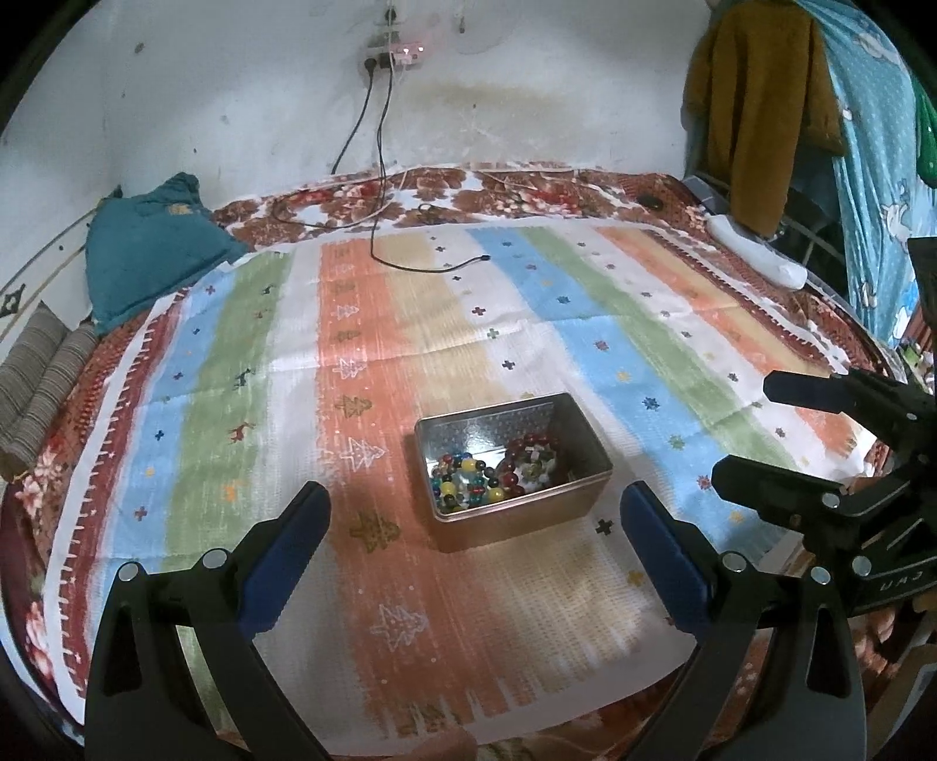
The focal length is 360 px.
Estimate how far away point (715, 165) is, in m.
0.92
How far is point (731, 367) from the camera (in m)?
0.46
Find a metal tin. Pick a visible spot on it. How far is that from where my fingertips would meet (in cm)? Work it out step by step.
Where the fingertips would meet: pixel (473, 480), depth ≈ 13.1 cm
Metal tin: pixel (483, 432), depth ≈ 31.9 cm
Ahead = object depth - fingertip depth = 31.9 - 13.1 = 18.8 cm
Right of the fingertips ≈ 0.8 cm
Down from the fingertips ≈ 0.6 cm
Distance = √(ahead² + right² + down²) = √(18.8² + 0.8² + 0.6²) = 18.8 cm
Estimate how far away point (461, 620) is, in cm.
22.2
